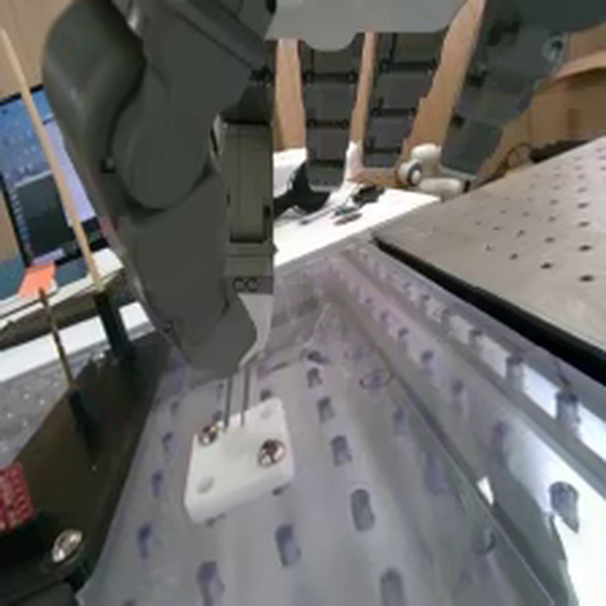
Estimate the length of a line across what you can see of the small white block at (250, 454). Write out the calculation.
Physical span ~ 3.9 cm
Endpoints: (186, 484), (287, 437)
Apparent span = sqrt((287 - 186)**2 + (484 - 437)**2) = 111 px
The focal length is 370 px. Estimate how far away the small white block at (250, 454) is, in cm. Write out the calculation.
Depth = focal length * physical span / apparent span = 370 * 3.9 / 111 = 13.0 cm
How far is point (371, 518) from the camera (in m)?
0.111
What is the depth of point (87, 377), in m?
0.258
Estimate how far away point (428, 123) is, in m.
2.628
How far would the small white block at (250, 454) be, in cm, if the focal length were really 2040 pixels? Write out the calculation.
Depth = focal length * physical span / apparent span = 2040 * 3.9 / 111 = 71.7 cm
